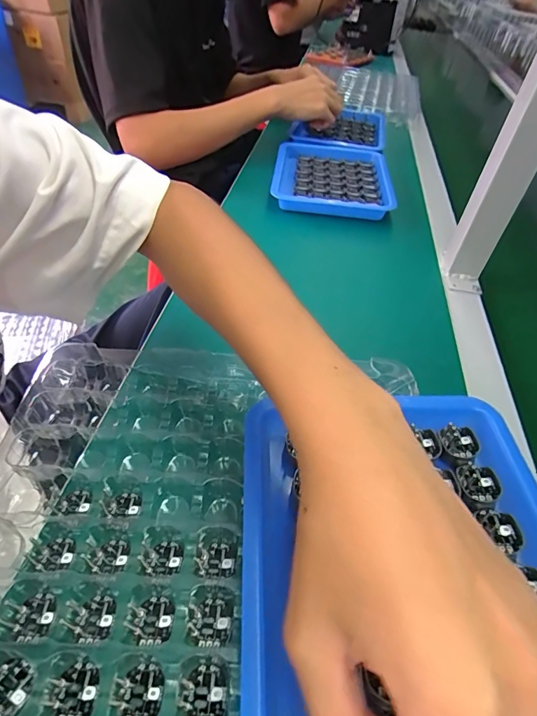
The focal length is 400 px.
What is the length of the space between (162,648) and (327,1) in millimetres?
2028

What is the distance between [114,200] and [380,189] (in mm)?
473

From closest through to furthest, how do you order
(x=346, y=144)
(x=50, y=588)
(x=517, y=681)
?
(x=517, y=681) → (x=50, y=588) → (x=346, y=144)

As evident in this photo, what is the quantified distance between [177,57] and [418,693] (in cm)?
92.2

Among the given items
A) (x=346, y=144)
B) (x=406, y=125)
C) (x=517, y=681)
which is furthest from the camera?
(x=406, y=125)

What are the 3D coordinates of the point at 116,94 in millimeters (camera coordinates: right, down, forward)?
(-238, -410, 625)

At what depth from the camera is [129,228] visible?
0.254 m

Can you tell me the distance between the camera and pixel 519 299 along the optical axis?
136.1 centimetres

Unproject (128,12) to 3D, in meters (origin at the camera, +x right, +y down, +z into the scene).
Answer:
(-0.201, -0.496, 0.575)

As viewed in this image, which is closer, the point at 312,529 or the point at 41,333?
the point at 312,529

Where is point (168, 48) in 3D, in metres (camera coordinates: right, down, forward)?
(-0.172, -0.532, 0.690)

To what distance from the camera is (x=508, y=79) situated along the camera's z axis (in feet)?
4.276

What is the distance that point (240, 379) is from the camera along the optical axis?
0.337m

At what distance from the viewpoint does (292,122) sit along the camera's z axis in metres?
0.708

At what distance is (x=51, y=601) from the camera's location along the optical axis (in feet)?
0.740

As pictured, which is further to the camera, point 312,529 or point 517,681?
point 312,529

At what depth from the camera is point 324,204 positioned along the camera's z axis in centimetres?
55.5

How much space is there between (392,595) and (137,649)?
168mm

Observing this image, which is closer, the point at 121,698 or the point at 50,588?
the point at 121,698

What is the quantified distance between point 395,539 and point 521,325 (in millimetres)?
1548

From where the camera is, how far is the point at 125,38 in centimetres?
58.6

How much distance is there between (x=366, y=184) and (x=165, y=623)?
2.027 feet

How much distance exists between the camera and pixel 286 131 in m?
0.708
